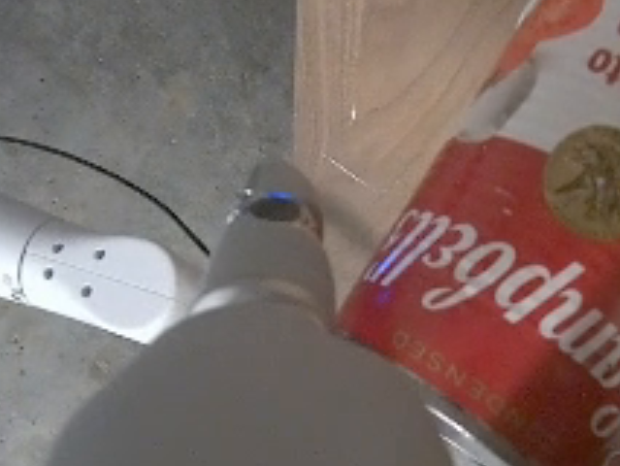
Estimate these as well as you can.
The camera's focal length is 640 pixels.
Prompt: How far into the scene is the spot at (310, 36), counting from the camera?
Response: From the lens, the spot at (310, 36) is about 29.3 cm away.

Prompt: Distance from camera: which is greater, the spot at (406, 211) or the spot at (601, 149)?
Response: Comparing the spot at (406, 211) with the spot at (601, 149), the object at greater depth is the spot at (406, 211).

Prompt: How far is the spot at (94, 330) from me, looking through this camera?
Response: Seen from the camera, the spot at (94, 330) lies at a depth of 97.0 cm.

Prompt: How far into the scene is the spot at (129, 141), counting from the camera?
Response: The spot at (129, 141) lies at roughly 104.7 cm from the camera.

